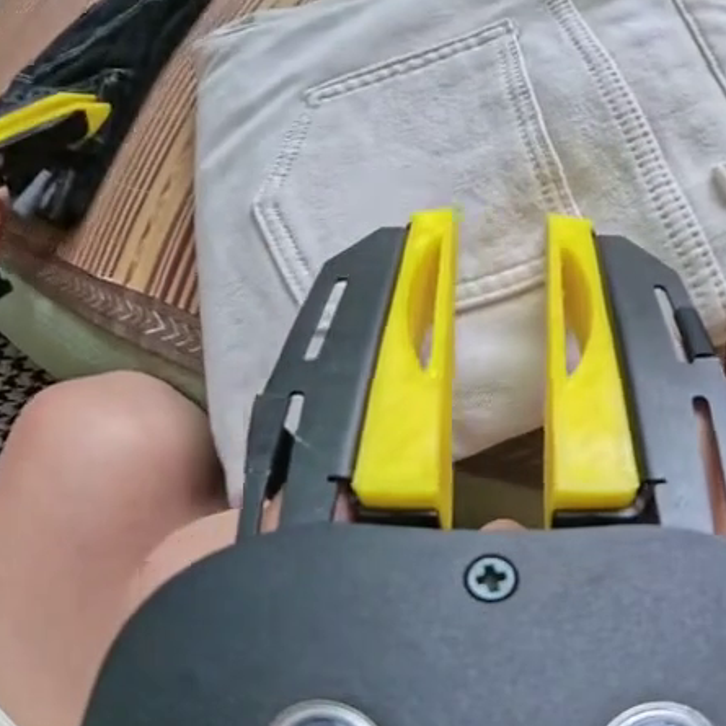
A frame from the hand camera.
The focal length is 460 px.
1. So how far away from us is the surface at (126,57) in this picture? Reply in plain English.
The depth of the surface at (126,57) is 391 millimetres.
2. Can you tell how far the surface at (190,147) is from the camera? Reply in plain English.
Along the camera's viewing axis, the surface at (190,147) is 365 millimetres out.
3. What is the direct line distance between the surface at (126,57) and the surface at (380,610)? Reply in plain English.
Straight-line distance, the surface at (126,57) to the surface at (380,610): 536 millimetres.
4. How far is the surface at (126,219) from me, looking through this camera? Reply in plain English.
The surface at (126,219) appears at a camera distance of 380 millimetres.
5. Which is the far one, the surface at (201,10) or the surface at (637,539)? Reply in plain English.
Seen from the camera, of the surface at (201,10) and the surface at (637,539) the further one is the surface at (201,10).
